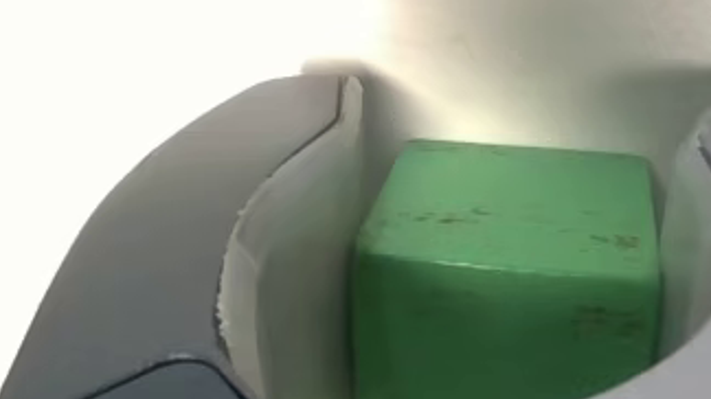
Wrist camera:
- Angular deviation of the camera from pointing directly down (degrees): 29°
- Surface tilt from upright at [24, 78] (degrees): 90°
